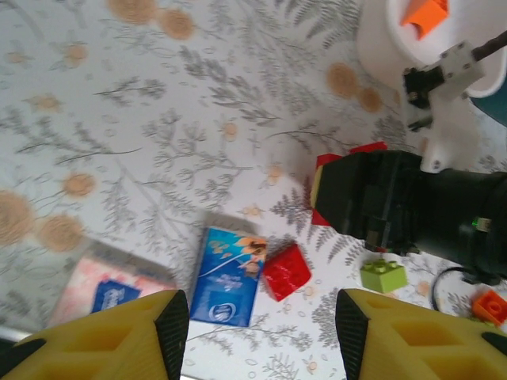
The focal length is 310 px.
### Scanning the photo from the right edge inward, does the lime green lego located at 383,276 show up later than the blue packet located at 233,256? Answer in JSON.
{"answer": "no"}

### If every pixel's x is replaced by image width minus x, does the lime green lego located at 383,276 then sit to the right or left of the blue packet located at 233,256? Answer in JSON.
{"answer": "left"}

